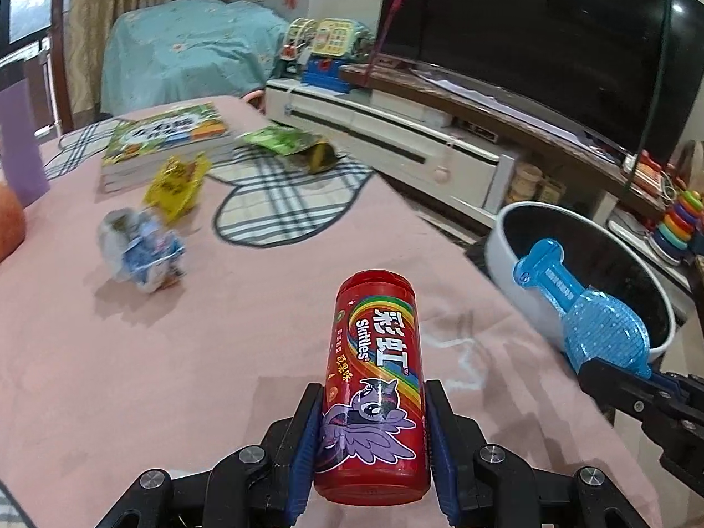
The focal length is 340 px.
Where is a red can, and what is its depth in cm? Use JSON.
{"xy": [373, 434], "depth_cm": 9.0}
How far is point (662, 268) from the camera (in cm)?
75.8
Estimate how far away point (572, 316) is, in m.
0.158
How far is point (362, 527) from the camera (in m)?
0.132
